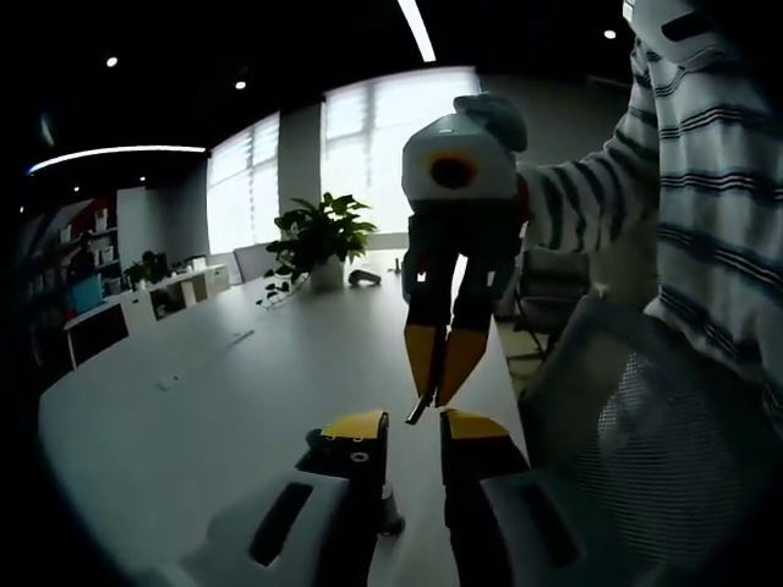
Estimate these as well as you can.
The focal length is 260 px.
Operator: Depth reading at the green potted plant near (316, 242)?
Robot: roughly 857mm
